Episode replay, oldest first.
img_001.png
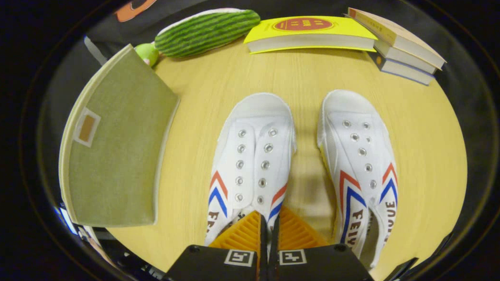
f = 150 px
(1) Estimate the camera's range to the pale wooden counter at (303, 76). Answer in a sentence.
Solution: Seen from the camera, the pale wooden counter at (303, 76) lies at a depth of 23.3 cm.
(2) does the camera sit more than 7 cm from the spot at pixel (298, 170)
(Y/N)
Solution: Y
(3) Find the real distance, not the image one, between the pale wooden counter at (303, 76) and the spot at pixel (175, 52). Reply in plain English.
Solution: Straight-line distance, the pale wooden counter at (303, 76) to the spot at pixel (175, 52): 34.1 cm.
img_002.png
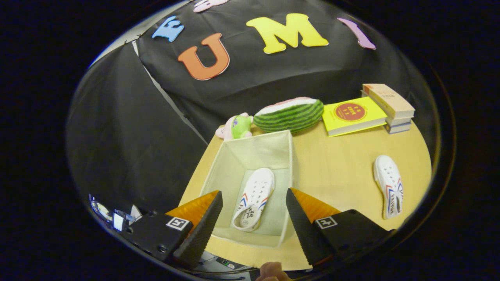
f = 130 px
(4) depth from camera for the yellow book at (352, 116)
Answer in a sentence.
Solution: The depth at the yellow book at (352, 116) is 36.5 cm.
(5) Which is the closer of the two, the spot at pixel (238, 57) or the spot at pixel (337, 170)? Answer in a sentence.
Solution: Between the spot at pixel (238, 57) and the spot at pixel (337, 170), the lens is nearest to the spot at pixel (337, 170).
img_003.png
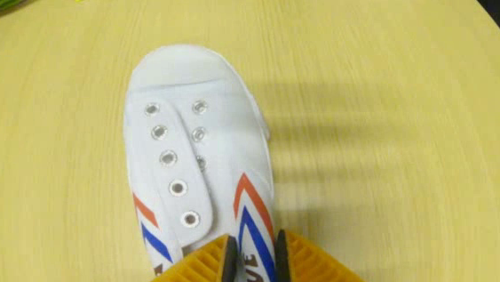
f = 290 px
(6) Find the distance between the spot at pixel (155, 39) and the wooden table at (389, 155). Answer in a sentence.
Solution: Between the spot at pixel (155, 39) and the wooden table at (389, 155), the distance is 23.0 cm.
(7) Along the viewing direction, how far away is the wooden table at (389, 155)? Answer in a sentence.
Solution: The wooden table at (389, 155) is at a depth of 18.7 cm.
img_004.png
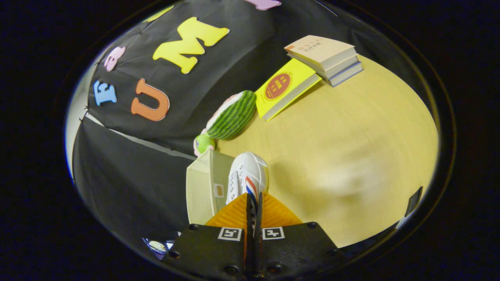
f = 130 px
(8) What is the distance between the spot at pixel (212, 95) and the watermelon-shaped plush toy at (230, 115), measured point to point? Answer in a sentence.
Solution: Between the spot at pixel (212, 95) and the watermelon-shaped plush toy at (230, 115), the distance is 30.3 cm.
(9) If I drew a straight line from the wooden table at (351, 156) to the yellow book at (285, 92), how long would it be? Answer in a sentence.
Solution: The real-world distance between the wooden table at (351, 156) and the yellow book at (285, 92) is approximately 31.3 cm.
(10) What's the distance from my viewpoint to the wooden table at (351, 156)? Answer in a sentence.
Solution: From the lens, the wooden table at (351, 156) is about 23.4 cm away.
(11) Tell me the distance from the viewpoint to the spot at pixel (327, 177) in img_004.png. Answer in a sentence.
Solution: The spot at pixel (327, 177) in img_004.png appears at a camera distance of 25.8 cm.
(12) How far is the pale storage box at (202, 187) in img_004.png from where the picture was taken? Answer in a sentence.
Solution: The pale storage box at (202, 187) in img_004.png appears at a camera distance of 43.9 cm.
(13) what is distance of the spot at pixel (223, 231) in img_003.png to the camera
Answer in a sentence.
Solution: The spot at pixel (223, 231) in img_003.png is at a depth of 14.2 cm.
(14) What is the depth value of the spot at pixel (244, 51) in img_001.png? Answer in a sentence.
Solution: Looking through the camera, the spot at pixel (244, 51) in img_001.png is about 31.0 cm away.
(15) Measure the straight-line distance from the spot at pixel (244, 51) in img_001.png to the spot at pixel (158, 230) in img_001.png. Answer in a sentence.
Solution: In the real scene, the spot at pixel (244, 51) in img_001.png and the spot at pixel (158, 230) in img_001.png are separated by 46.4 cm, point to point.
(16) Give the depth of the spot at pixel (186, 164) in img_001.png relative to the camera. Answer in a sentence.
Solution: From the look of it, the spot at pixel (186, 164) in img_001.png is 21.3 cm from the camera.
